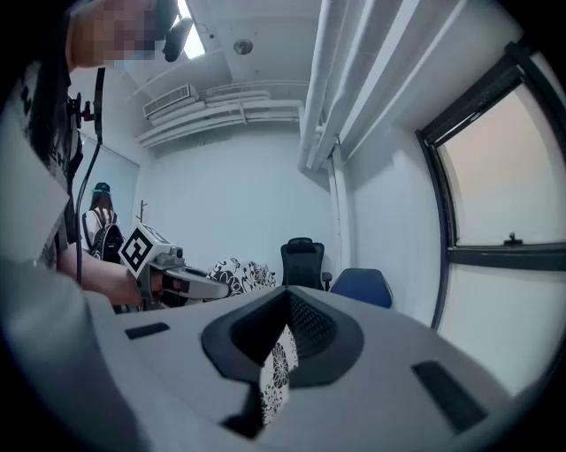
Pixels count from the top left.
<question>Does the spot at pixel (311,189) appear closer to the camera than the spot at pixel (335,241) in this picture? Return a boolean.</question>
<answer>false</answer>
<question>Does the spot at pixel (370,260) appear closer to the camera than the spot at pixel (236,222) in this picture? Return a boolean.</question>
<answer>true</answer>
<question>Does the spot at pixel (271,101) appear closer to the camera than the spot at pixel (216,193) in this picture? Return a boolean.</question>
<answer>true</answer>
